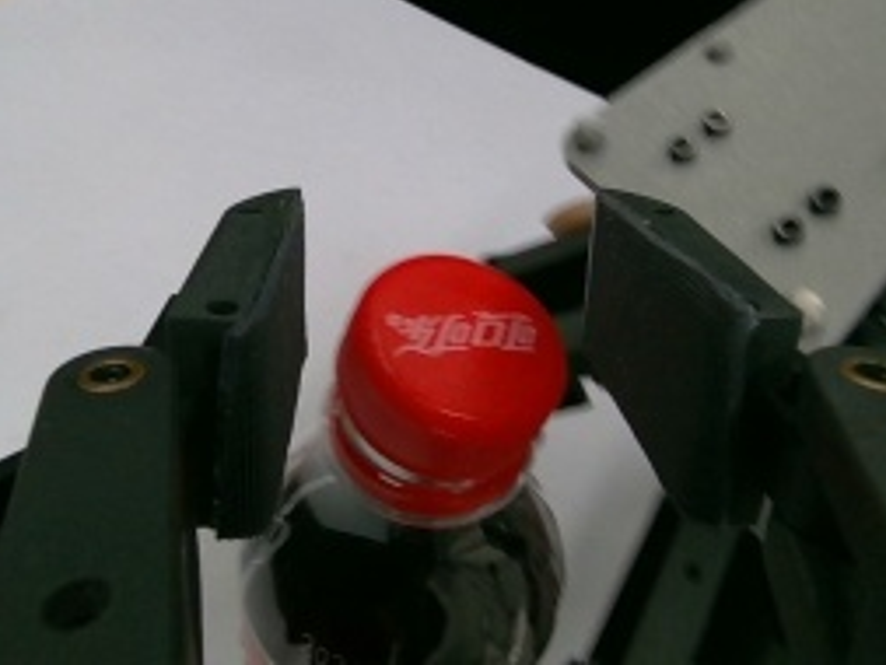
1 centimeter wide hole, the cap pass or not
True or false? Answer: False.
